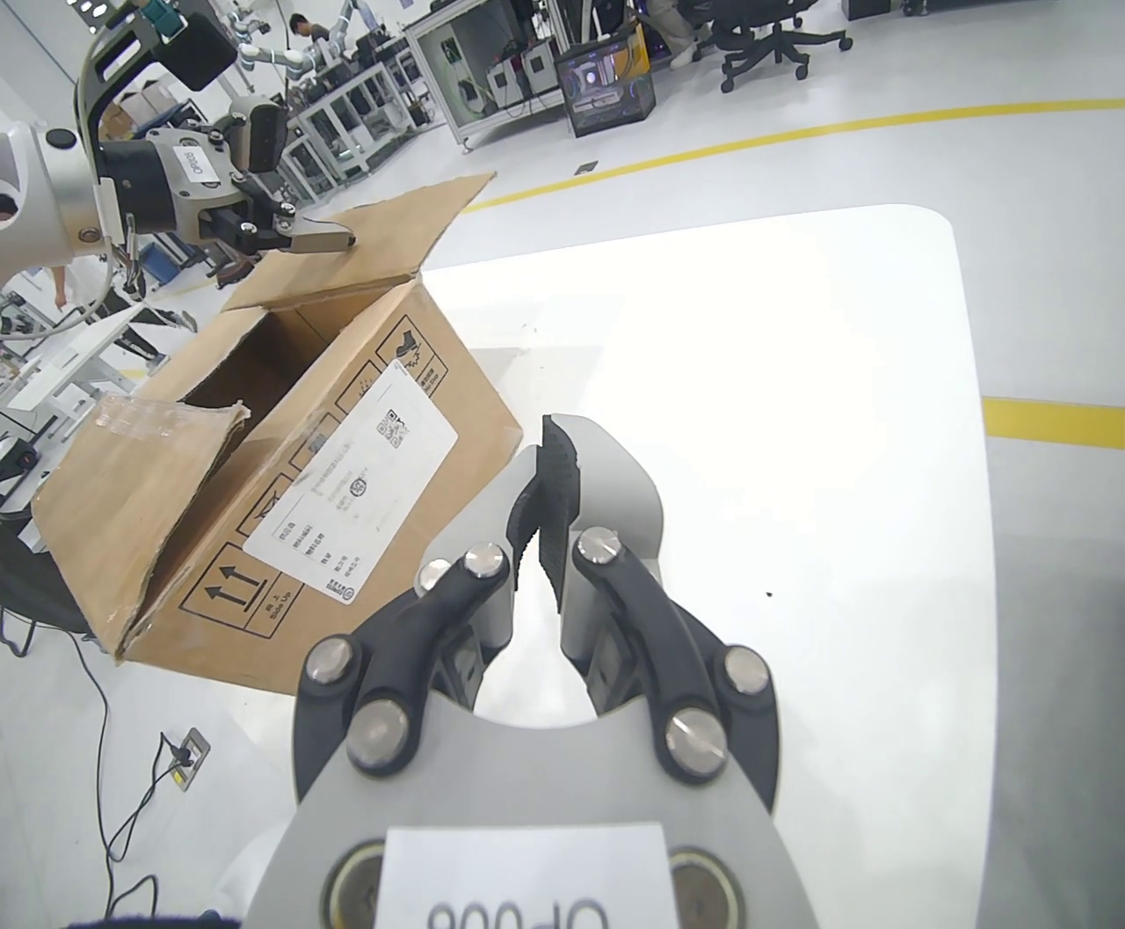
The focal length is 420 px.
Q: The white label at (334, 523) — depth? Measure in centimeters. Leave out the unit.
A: 23.6
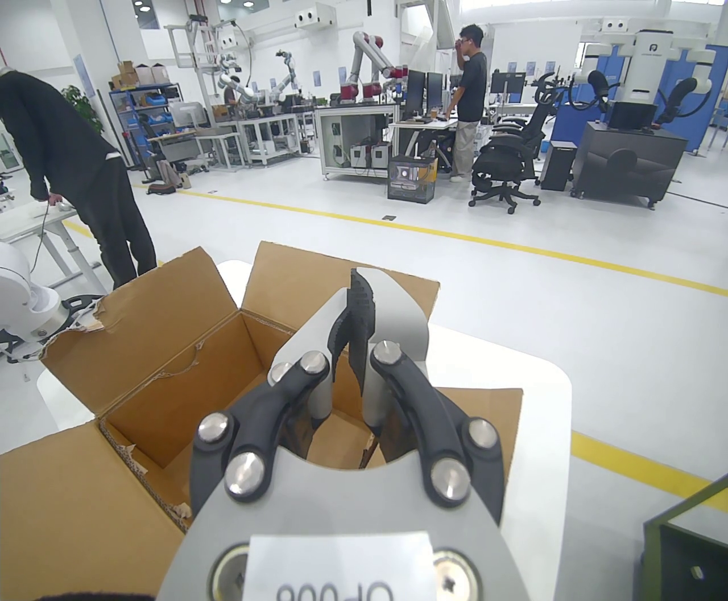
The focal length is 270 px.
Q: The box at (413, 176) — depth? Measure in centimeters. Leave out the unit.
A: 291.8
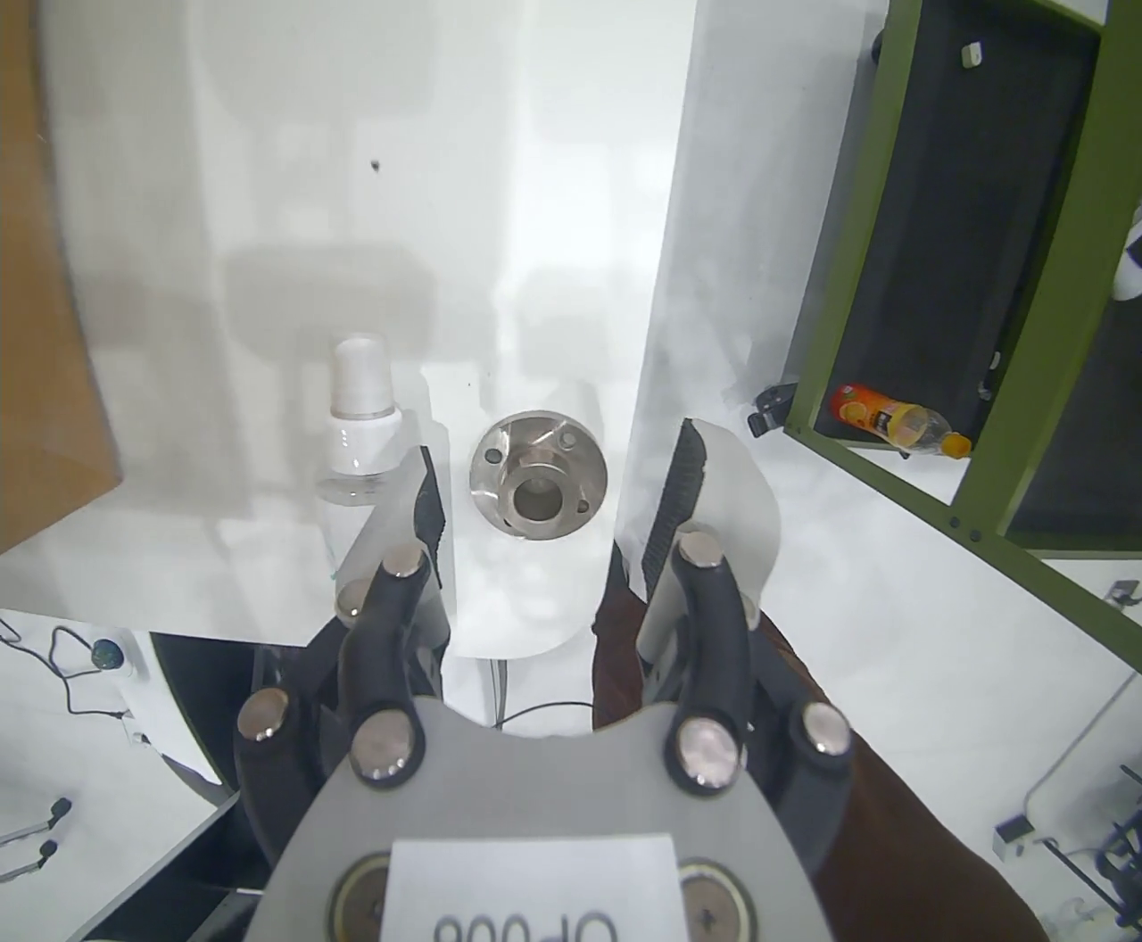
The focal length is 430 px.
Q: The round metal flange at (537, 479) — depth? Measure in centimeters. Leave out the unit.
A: 15.8
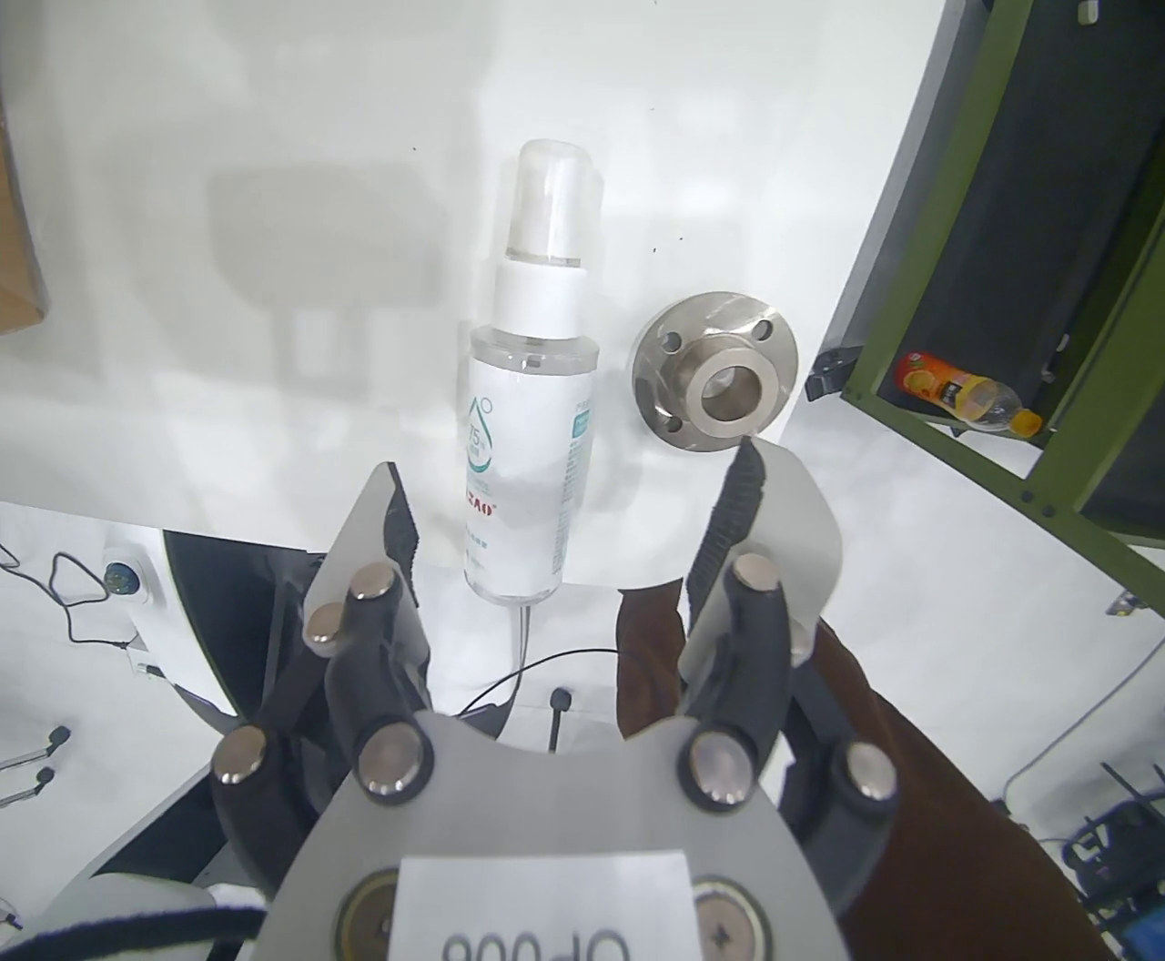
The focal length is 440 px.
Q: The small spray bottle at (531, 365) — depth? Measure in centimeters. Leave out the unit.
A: 12.1
